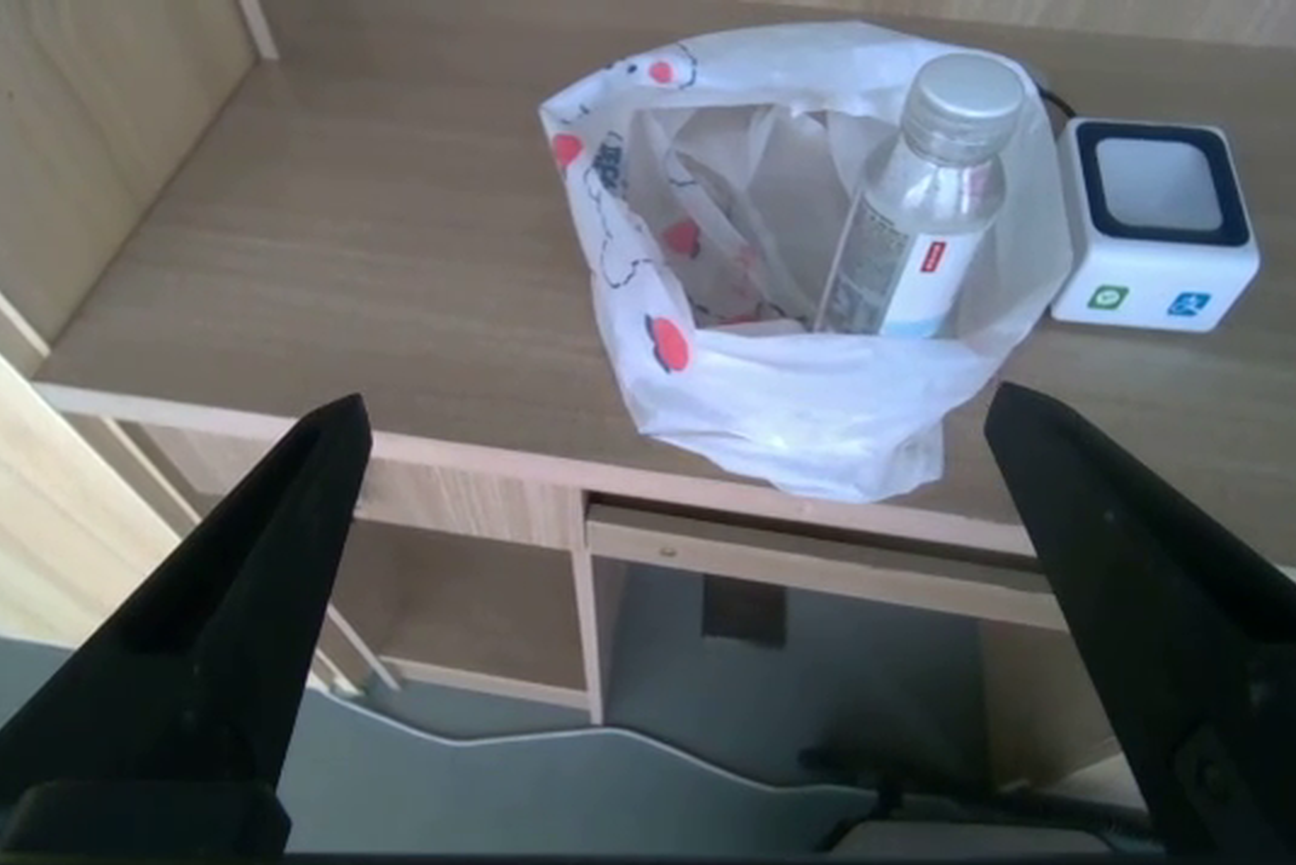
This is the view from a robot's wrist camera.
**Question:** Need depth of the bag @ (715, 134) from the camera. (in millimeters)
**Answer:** 545 mm

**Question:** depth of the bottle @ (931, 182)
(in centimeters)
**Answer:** 30.2 cm

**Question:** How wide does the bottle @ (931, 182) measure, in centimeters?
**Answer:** 5.3 cm

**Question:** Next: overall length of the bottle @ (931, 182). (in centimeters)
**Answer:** 11.3 cm

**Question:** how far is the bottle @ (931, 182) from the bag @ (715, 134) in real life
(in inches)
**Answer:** 10.8 in

